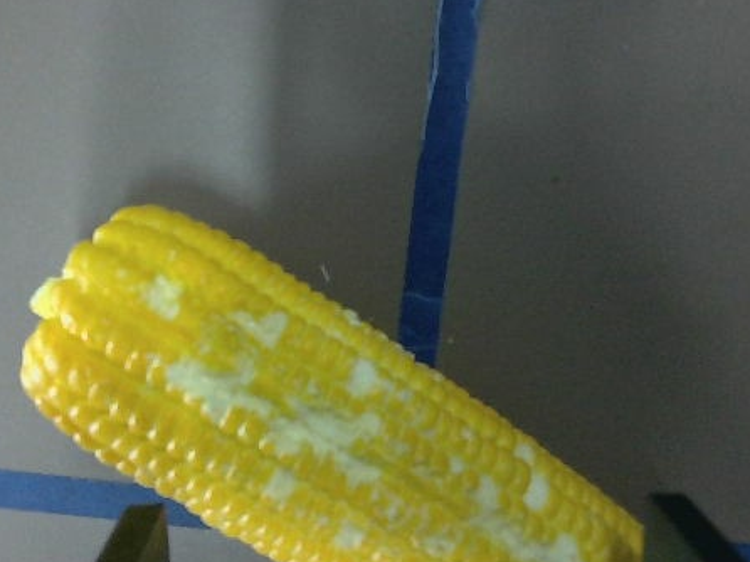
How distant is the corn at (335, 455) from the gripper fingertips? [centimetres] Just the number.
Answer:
2.5
